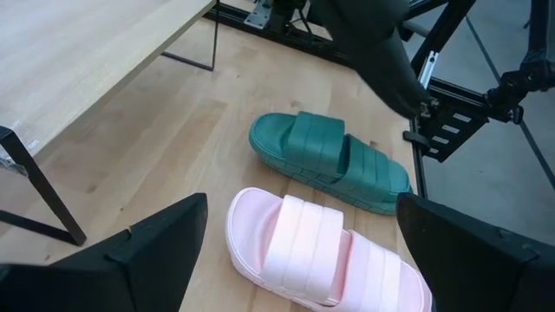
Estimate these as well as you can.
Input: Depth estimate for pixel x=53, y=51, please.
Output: ~29.3 centimeters.
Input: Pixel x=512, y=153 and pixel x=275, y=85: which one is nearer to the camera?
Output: Pixel x=275, y=85.
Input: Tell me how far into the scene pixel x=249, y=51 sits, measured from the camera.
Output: ~65.7 centimeters.
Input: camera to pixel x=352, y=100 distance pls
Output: ~63.0 centimeters.
